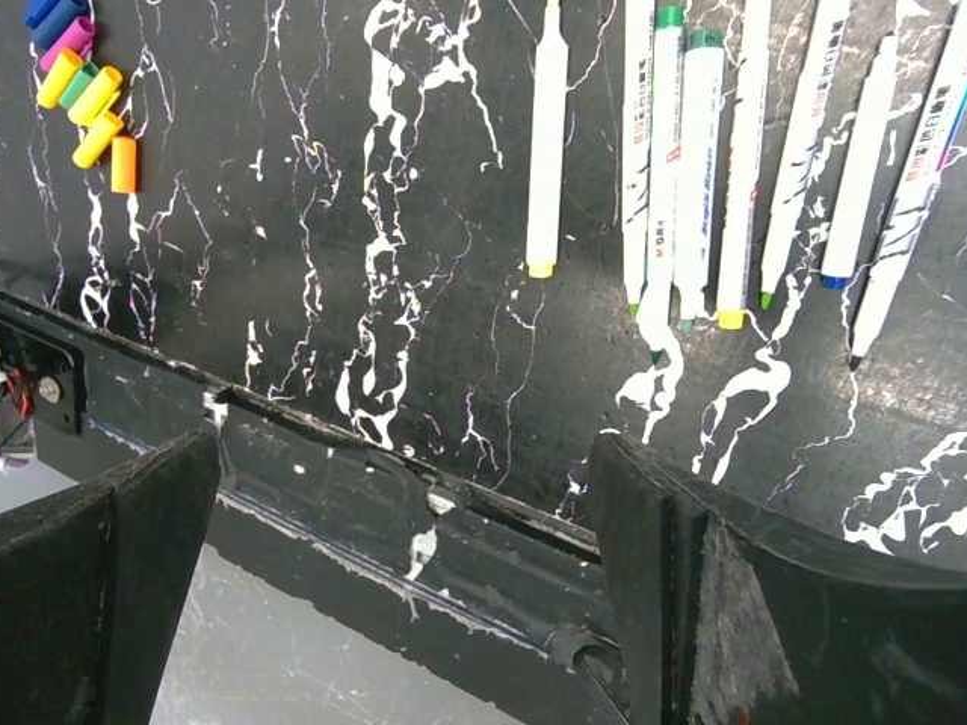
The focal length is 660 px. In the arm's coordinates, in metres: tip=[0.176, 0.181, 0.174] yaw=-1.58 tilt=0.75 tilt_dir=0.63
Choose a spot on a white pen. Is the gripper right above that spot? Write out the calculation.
White pen: pixel (878, 83)
Where the gripper would land: (590, 312)
Error right in the picture: about 0.092 m
Error up in the picture: about 0.088 m
Picture right, in the arm's axes = (cos(yaw), sin(yaw)) = (cos(-1.58), sin(-1.58)) = (-0.009, -1.000)
Picture up, in the arm's axes = (-sin(yaw), cos(yaw)) = (1.000, -0.009)
Move = error right * picture right + error up * picture up = 0.092 * (-0.009, -1.000) + 0.088 * (1.000, -0.009) = (0.087, -0.093) m
Target = tip + move = (0.176, 0.181) + (0.087, -0.093) = (0.263, 0.088) m
Length of the move = sqrt(0.087^2 + (-0.093)^2) = 0.127 m
Lined up (within 0.02 m)? 0.127 >= 0.02, so no
